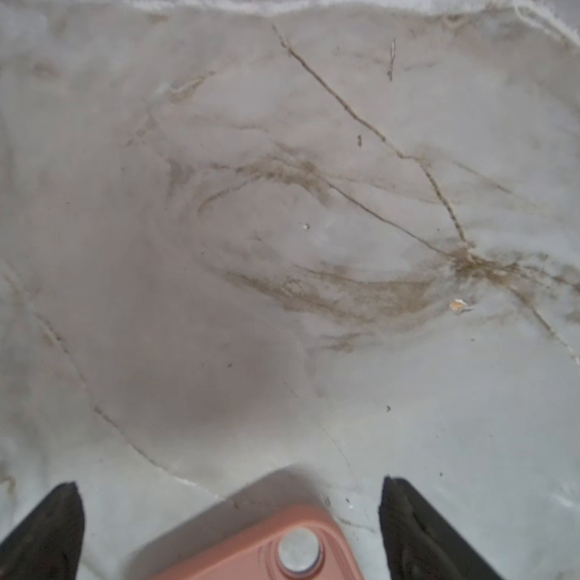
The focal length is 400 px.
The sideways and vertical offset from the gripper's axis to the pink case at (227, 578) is 0.1 centimetres left and 5.0 centimetres down.
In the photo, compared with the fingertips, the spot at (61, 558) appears lower.
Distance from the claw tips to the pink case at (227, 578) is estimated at 5.2 centimetres.
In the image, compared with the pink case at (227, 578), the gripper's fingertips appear higher.
